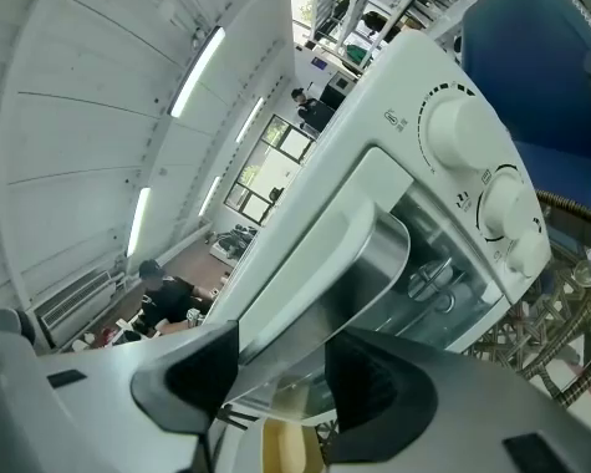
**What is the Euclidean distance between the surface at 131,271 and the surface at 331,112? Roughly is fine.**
about 471 centimeters

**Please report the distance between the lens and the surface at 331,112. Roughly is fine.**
about 248 centimeters

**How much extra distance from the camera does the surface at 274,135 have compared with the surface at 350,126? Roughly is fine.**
about 394 centimeters

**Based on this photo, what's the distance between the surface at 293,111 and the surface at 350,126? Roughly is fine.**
about 472 centimeters

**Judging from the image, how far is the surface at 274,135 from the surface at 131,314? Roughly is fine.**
about 476 centimeters

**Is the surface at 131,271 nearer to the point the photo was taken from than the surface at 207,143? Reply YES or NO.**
YES

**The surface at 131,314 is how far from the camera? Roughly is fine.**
about 250 centimeters

